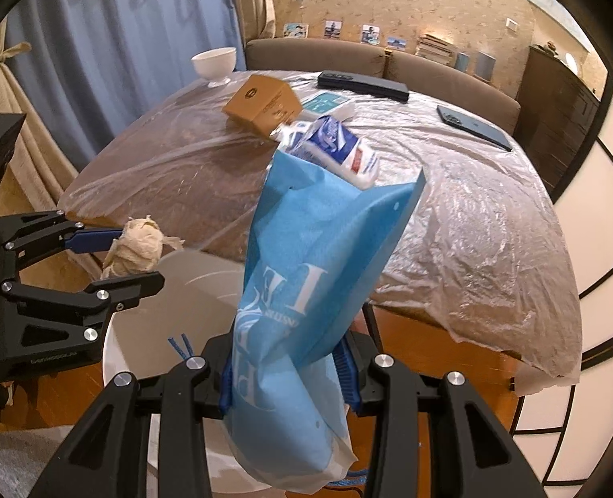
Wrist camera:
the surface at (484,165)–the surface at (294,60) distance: 161 cm.
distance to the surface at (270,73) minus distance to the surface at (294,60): -90 cm.
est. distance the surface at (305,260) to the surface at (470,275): 15 cm.
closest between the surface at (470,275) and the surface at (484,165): The surface at (470,275).
